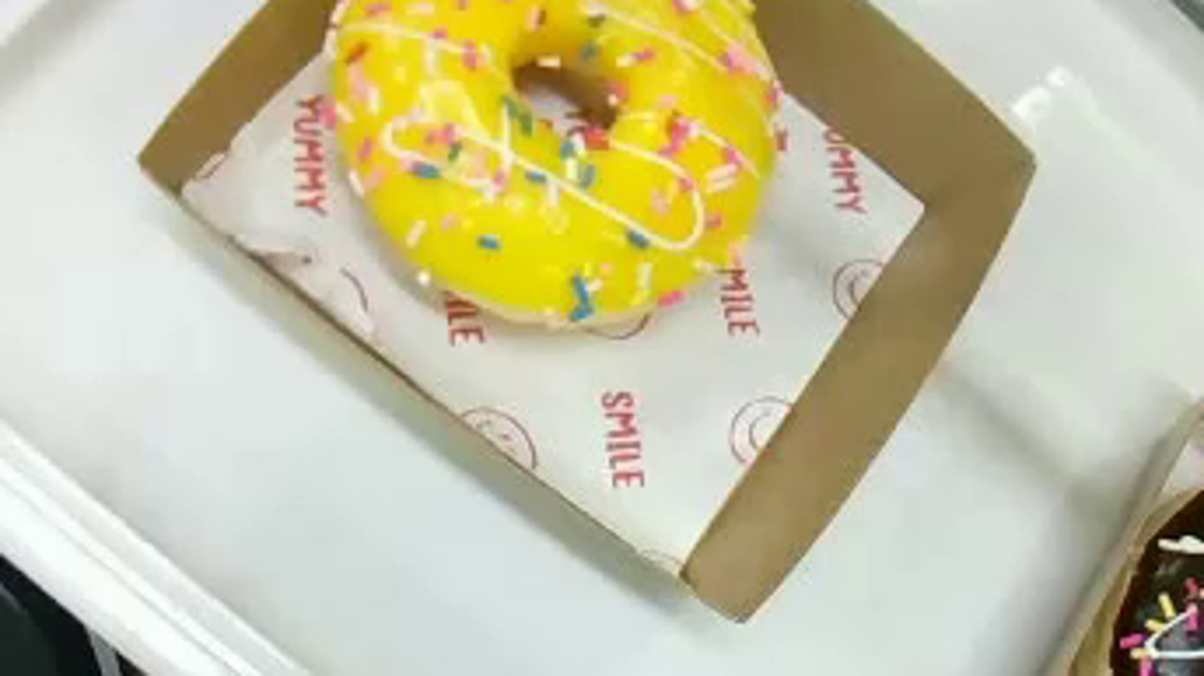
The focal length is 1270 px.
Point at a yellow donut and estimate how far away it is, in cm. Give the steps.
Pixel: (554, 222)
Endpoints: (333, 86), (771, 132)
Size in pixels = √((771 − 333)² + (132 − 86)²) = 440 px
True size ≈ 8.8 cm
Depth = focal length × true size / size in pixels = 1270 × 8.8 / 440 = 25.4 cm
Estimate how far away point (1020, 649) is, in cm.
27.7
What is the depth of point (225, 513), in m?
0.243
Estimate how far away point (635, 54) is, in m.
0.245
